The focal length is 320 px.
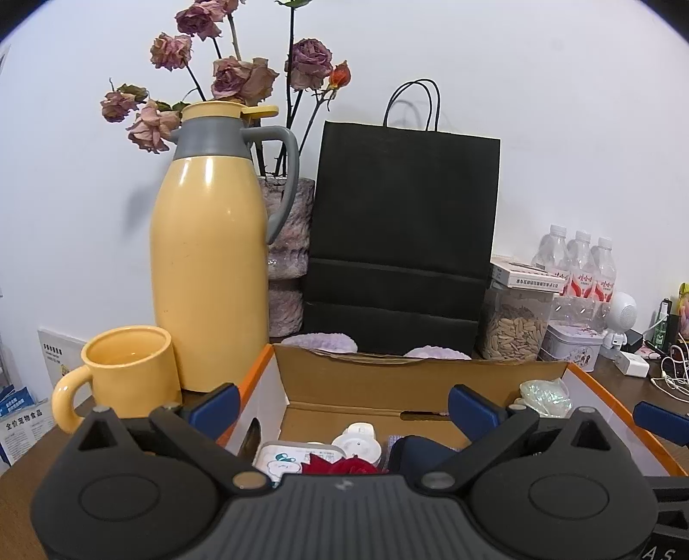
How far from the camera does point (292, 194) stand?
0.307 metres

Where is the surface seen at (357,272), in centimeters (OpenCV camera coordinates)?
(1.6, -5.4, 44.4)

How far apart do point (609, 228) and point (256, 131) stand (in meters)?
0.654

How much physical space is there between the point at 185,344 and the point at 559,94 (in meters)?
0.739

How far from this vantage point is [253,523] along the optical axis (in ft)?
0.150

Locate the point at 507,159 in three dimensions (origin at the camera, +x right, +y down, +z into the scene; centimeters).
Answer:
(28.5, -26.8, 46.5)

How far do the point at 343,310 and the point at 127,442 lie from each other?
40.0cm

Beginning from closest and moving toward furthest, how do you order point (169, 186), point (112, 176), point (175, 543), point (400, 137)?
point (175, 543)
point (169, 186)
point (400, 137)
point (112, 176)

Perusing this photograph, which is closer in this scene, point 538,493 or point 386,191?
point 538,493

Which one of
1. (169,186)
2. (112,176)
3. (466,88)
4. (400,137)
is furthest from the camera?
(112,176)

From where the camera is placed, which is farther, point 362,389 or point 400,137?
point 400,137

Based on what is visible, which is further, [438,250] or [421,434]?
[438,250]

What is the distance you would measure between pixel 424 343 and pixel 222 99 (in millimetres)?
426

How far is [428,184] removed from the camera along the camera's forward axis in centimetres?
39.8

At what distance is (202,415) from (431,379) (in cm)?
24.2

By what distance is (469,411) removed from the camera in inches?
4.55

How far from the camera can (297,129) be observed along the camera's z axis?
1.564 feet

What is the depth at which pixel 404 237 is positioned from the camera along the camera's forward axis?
1.387ft

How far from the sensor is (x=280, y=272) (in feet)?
1.446

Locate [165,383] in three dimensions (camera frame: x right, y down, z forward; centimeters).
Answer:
(-16.4, 6.6, 25.4)

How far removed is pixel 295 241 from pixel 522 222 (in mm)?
398

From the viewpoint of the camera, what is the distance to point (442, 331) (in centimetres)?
44.6

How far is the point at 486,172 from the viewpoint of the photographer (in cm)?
37.2
